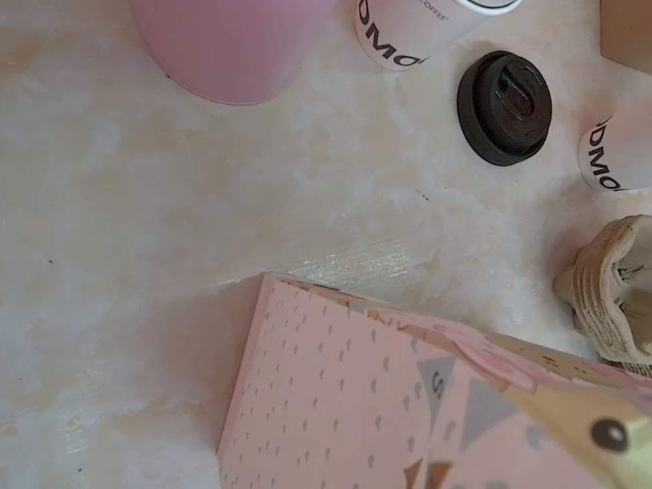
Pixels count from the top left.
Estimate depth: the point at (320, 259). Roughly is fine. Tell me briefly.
Close to 0.32 meters.

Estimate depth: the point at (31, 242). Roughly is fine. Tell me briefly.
Close to 0.27 meters.

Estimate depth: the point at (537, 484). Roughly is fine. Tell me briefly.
Close to 0.06 meters.

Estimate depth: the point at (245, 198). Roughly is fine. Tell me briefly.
Close to 0.31 meters.

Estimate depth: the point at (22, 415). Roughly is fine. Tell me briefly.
Close to 0.26 meters.

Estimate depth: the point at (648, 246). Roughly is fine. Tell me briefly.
Close to 0.35 meters.

